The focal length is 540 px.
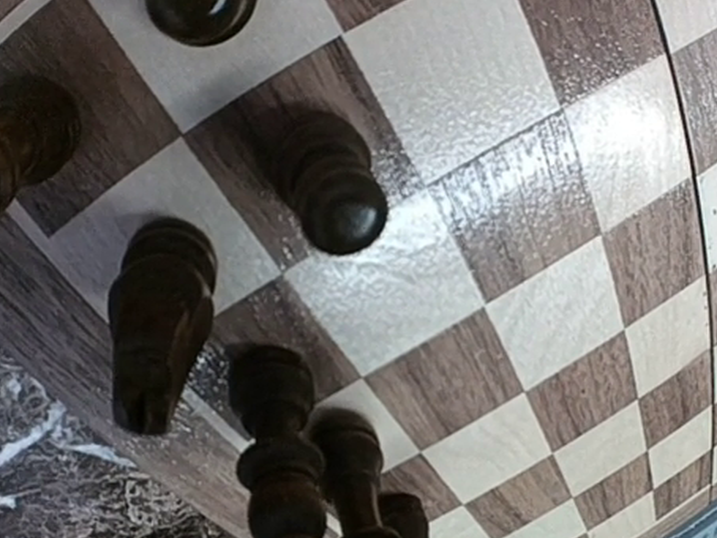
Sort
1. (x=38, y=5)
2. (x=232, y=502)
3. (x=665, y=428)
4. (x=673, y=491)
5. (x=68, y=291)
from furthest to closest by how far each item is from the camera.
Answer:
(x=673, y=491) → (x=665, y=428) → (x=232, y=502) → (x=68, y=291) → (x=38, y=5)

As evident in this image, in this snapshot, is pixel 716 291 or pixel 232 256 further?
pixel 716 291

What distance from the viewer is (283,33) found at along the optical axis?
7.8 cm

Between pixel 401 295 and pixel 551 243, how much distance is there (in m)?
0.033

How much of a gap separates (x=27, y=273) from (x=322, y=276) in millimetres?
55

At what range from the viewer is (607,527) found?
0.174 metres

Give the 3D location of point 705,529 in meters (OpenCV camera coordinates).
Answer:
(0.216, 0.160, 0.262)

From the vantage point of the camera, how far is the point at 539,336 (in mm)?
118

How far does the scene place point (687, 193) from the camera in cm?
10.9

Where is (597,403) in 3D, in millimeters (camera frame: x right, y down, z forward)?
(65, 36, 135)

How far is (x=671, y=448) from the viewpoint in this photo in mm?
159

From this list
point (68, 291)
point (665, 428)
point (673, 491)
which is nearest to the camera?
point (68, 291)

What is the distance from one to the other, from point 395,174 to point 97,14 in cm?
5.6

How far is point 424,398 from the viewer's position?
11.9 centimetres

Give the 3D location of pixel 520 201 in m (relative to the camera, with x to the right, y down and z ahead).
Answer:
(0.031, -0.013, 0.100)

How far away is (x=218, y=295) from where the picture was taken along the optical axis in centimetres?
9.6

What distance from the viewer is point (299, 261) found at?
96 mm

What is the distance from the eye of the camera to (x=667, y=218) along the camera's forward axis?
0.363 feet

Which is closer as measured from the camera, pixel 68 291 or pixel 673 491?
pixel 68 291

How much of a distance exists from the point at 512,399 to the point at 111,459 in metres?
0.113

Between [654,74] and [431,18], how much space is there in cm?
4.9

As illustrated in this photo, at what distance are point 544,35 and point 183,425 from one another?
10.5cm
